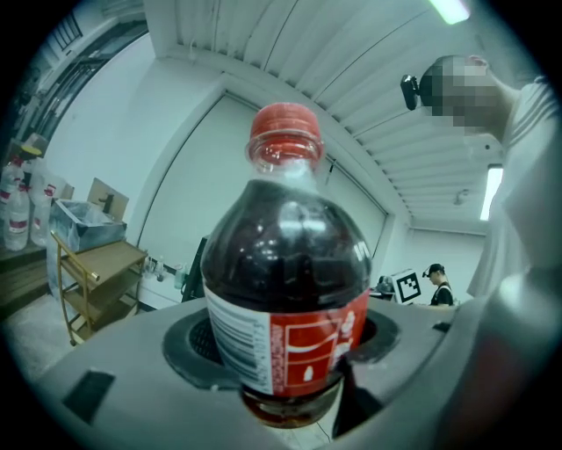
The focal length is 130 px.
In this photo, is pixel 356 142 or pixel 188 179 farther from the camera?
pixel 356 142

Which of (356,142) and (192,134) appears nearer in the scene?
(192,134)

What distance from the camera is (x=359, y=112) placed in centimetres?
119.1

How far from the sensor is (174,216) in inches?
42.85

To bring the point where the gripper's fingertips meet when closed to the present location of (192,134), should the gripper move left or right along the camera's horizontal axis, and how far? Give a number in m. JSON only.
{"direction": "left", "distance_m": 0.977}

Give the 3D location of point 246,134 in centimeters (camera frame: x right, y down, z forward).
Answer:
(-42.2, -100.1, 131.2)

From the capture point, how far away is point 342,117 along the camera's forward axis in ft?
4.388

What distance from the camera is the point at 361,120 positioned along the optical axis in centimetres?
127.1

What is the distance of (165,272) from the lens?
103.7 cm

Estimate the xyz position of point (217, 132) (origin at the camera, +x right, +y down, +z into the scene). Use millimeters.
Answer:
(-721, -992, 1192)

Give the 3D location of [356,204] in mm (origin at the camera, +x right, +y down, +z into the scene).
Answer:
(1144, -299, 1938)

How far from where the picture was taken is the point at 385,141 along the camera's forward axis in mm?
1348

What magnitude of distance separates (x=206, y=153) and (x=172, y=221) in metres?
0.769

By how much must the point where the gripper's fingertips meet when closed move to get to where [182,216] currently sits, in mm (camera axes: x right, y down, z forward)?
(-1003, -118, 1009)

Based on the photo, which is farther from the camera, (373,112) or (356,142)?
(356,142)

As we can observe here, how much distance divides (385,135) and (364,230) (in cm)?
145.3

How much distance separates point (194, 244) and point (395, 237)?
10.123 feet

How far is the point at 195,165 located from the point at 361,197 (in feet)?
7.689

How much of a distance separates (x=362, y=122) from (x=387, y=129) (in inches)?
13.12

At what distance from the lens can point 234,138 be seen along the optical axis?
1.268 m

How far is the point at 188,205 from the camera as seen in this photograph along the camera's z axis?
3.737 ft

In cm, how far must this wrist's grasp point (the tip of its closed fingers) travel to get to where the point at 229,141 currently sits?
159.7

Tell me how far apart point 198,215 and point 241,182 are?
55.5cm

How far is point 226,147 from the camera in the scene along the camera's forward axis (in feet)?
4.076
